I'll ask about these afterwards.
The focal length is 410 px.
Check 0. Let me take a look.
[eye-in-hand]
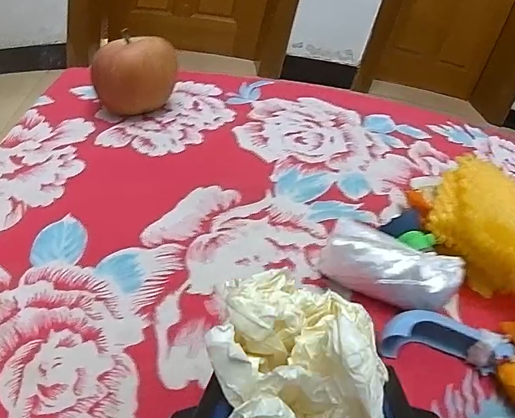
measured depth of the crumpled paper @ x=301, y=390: 91 mm
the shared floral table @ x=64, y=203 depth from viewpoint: 231 mm
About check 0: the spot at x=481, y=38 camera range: 1973 mm
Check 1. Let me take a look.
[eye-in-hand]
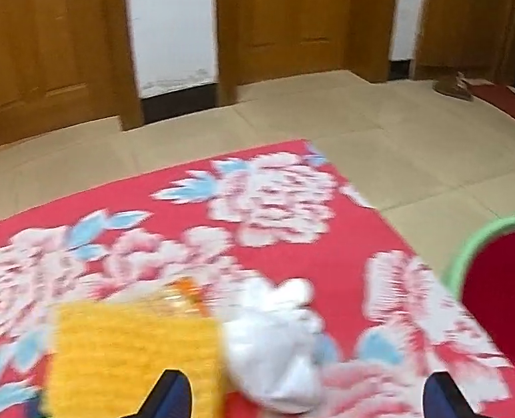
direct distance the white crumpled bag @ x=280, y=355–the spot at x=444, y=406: 104 mm
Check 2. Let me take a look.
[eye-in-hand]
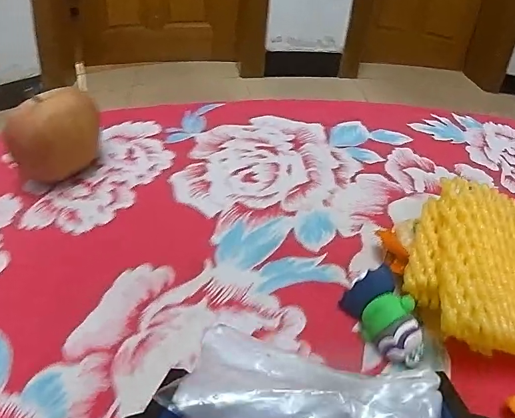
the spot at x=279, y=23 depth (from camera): 1641 mm
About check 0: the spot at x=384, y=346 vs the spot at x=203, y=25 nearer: the spot at x=384, y=346
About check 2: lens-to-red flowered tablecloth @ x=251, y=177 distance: 277 mm
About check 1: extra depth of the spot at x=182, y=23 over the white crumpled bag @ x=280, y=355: 1423 mm
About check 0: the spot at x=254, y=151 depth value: 302 mm
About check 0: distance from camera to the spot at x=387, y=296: 196 mm
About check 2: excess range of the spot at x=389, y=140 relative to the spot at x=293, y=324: 139 mm
